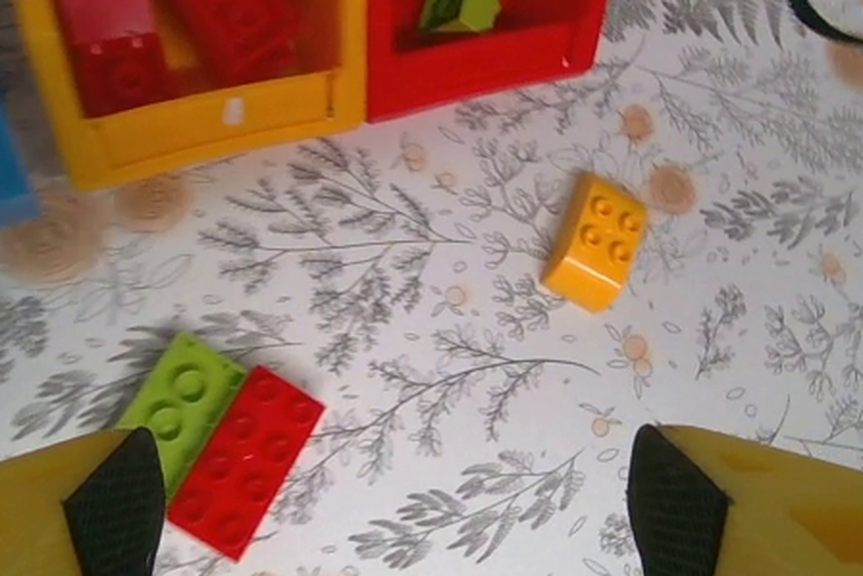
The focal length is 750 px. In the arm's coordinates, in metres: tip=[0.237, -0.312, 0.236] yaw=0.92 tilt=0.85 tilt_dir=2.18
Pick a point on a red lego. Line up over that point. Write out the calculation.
Red lego: pixel (235, 476)
Spot straight below the gripper: (218, 459)
Error right in the picture ≈ 0.006 m
Error up in the picture ≈ -0.007 m
Picture right, in the arm's axes = (cos(yaw), sin(yaw)) = (cos(0.92), sin(0.92)) = (0.606, 0.796)
Picture up, in the arm's axes = (-sin(yaw), cos(yaw)) = (-0.796, 0.606)
Move = error right · picture right + error up · picture up = 0.006 · (0.606, 0.796) + (-0.007) · (-0.796, 0.606) = (0.009, 0.001) m
New position = tip + move = (0.237, -0.312) + (0.009, 0.001) = (0.246, -0.311) m
Length of the move = √(0.009² + 0.001²) = 0.009 m
Lined up before moving (within 0.02 m)? 0.009 < 0.02, so yes
